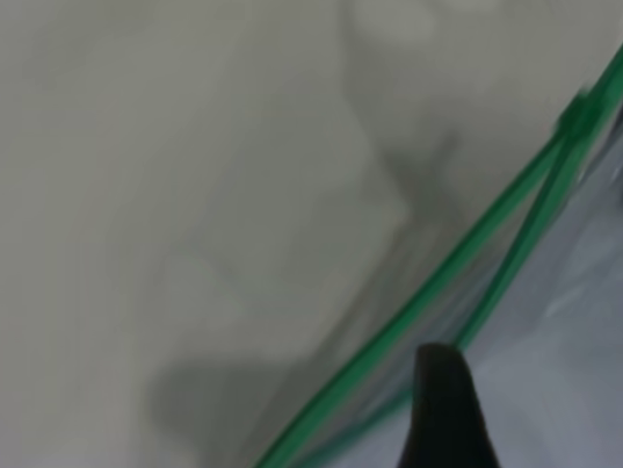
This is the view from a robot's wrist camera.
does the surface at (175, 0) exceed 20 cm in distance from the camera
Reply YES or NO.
YES
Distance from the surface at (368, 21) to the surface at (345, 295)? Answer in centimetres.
Around 14.5 cm
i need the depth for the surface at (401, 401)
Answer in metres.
Around 0.105 m
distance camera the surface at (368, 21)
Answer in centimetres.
Around 37.0 cm
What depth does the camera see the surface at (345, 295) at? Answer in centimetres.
Around 33.2 cm
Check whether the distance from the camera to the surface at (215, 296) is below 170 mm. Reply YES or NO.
NO
